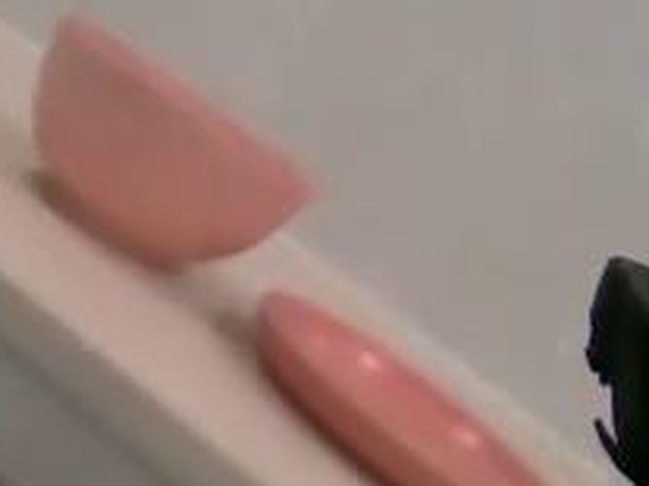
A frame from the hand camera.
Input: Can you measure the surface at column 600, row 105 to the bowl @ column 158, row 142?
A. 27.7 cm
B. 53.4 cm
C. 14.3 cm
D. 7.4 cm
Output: B. 53.4 cm
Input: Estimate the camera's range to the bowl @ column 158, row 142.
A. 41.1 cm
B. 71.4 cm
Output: A. 41.1 cm
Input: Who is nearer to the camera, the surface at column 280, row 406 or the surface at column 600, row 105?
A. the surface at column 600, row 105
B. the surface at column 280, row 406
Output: B. the surface at column 280, row 406
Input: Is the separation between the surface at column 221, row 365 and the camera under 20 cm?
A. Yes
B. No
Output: B. No
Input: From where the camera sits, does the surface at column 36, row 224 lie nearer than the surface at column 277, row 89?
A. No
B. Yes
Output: B. Yes
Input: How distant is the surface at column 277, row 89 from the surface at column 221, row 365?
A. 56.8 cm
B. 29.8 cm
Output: A. 56.8 cm
